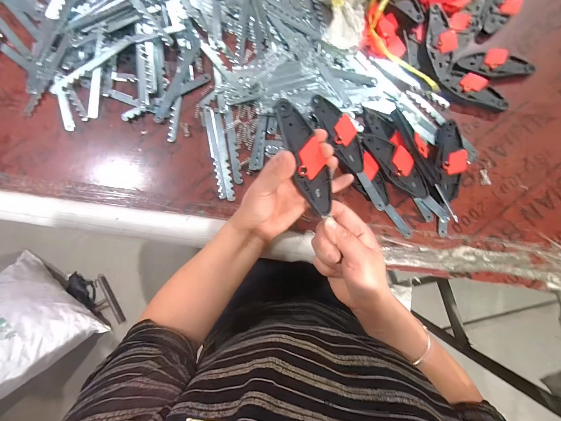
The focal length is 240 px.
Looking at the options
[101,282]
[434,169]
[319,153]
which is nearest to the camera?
[319,153]

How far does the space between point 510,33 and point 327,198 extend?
17.52 inches

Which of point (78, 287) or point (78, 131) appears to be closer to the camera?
point (78, 131)

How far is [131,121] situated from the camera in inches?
14.70

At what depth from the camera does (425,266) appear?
35.8 cm

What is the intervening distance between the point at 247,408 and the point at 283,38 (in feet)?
1.540

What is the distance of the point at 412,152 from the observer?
34.4cm

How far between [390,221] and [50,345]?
1.211 metres

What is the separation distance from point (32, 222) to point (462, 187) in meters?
0.648

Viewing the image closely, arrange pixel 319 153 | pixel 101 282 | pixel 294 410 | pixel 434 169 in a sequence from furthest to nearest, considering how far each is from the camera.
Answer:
pixel 101 282
pixel 434 169
pixel 319 153
pixel 294 410

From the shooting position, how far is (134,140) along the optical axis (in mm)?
374

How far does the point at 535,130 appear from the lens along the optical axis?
373mm

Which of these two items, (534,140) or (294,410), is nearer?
(294,410)

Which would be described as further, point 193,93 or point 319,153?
point 193,93

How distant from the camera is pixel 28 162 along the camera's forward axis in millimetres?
361

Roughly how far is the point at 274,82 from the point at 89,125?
30.0cm

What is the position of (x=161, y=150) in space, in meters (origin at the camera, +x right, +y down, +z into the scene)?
(-0.186, -0.094, 0.374)

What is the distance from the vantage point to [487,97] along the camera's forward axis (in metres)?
0.367

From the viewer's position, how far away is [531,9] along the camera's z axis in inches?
15.34

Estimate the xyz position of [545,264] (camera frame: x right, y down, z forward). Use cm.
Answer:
(40.1, 8.1, 35.8)

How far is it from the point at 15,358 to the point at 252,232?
3.587 feet

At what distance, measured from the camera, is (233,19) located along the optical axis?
15.46 inches

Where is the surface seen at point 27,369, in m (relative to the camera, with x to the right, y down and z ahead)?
(-0.870, 0.547, 0.820)
